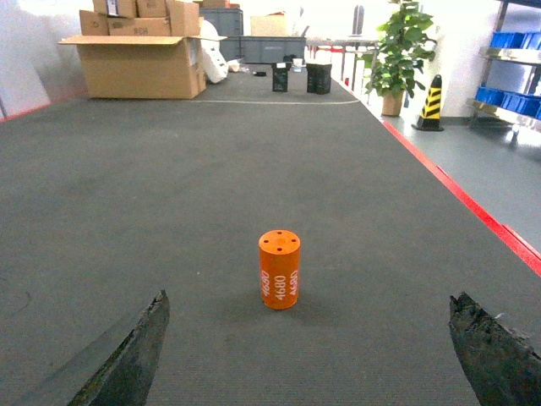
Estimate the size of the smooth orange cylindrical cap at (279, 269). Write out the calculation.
Actual span ≈ 8.7 cm
Edge pixels: (279, 230), (279, 309)
Span in the image = 309 - 230 = 79 px
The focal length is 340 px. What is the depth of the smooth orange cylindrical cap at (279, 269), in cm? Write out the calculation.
Distance = focal length · actual span / span in the image = 340 · 8.7 / 79 = 37.4 cm
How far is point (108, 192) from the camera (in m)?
0.644
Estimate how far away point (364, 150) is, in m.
0.876
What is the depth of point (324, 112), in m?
1.247
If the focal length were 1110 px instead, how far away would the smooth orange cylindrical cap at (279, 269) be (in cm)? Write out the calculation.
Distance = focal length · actual span / span in the image = 1110 · 8.7 / 79 = 122.2 cm
